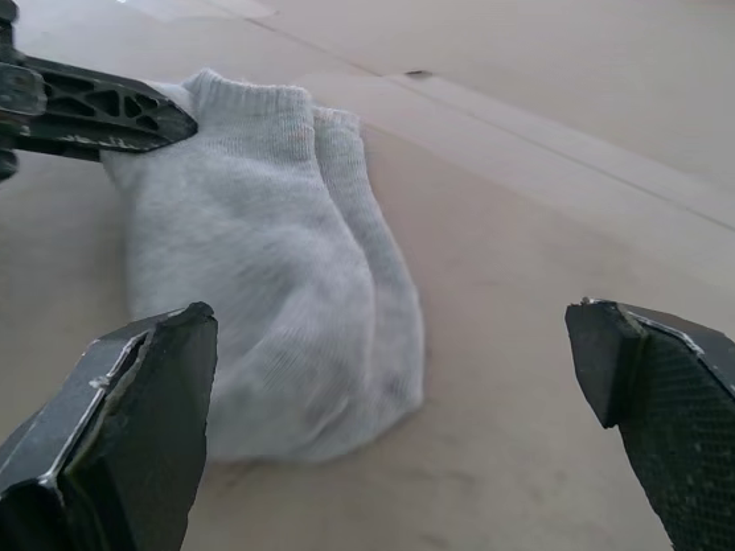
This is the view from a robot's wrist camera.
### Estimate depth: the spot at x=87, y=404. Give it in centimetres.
The spot at x=87, y=404 appears at a camera distance of 6.2 centimetres.

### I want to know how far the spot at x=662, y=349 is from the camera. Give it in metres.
The distance between the lens and the spot at x=662, y=349 is 0.076 metres.

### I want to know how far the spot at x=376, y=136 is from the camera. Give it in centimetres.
The spot at x=376, y=136 sits 25.5 centimetres from the camera.

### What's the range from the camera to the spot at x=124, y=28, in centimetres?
In camera coordinates, the spot at x=124, y=28 has a depth of 33.6 centimetres.

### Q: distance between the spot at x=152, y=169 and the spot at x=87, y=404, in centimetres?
The 3D distance between the spot at x=152, y=169 and the spot at x=87, y=404 comes to 16.5 centimetres.

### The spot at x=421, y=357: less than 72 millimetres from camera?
nope

